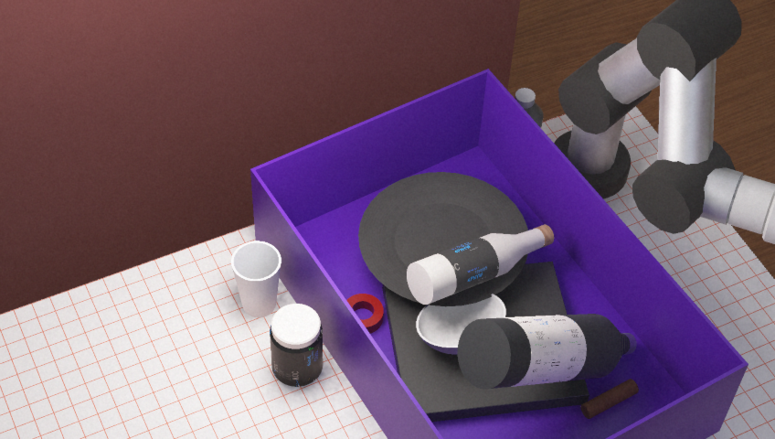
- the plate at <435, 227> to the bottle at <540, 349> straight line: 1.1 feet
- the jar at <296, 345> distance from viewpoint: 6.1 feet
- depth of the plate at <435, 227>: 6.7 feet
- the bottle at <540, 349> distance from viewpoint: 5.8 feet
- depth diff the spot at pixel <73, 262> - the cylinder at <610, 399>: 2.1 feet
